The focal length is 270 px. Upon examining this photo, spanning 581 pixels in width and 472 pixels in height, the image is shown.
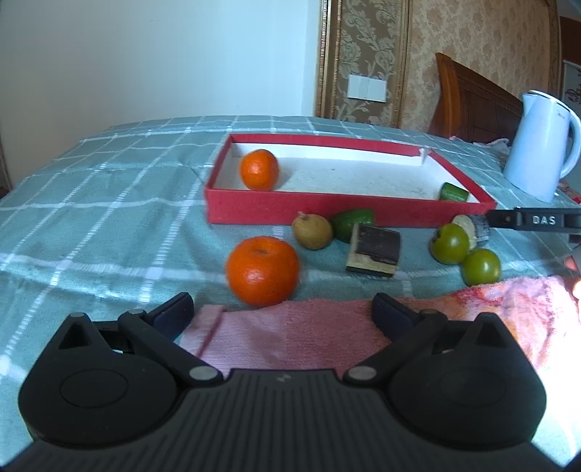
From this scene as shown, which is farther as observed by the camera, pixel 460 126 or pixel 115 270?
pixel 460 126

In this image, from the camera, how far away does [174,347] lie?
0.237 feet

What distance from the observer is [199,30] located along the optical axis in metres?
0.677

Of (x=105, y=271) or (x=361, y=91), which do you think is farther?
(x=361, y=91)

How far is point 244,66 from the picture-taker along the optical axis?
0.793 meters

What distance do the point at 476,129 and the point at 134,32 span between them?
156.4 centimetres

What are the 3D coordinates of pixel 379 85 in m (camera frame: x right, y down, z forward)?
(0.369, -0.551, 0.884)

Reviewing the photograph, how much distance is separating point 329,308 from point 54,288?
0.199m

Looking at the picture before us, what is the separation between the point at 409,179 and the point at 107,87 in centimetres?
92.1

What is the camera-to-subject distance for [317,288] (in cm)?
17.5

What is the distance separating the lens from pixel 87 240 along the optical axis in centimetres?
20.0

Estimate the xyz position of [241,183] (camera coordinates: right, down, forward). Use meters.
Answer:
(-0.047, -0.052, 0.300)

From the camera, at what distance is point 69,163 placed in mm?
370

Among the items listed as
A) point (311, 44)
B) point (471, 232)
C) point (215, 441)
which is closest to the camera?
point (215, 441)

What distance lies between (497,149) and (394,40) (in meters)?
0.857

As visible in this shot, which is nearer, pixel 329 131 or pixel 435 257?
pixel 435 257

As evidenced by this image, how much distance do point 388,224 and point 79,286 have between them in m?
0.265

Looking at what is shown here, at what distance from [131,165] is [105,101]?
23.73 inches

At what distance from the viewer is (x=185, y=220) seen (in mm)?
236

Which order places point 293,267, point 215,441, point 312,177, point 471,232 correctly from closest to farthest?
1. point 215,441
2. point 293,267
3. point 471,232
4. point 312,177

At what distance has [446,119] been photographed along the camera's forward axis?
38.85 inches

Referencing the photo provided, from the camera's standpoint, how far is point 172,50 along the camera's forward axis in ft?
2.252

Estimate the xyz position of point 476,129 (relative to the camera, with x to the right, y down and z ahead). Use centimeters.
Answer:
(100.6, -52.0, 107.6)
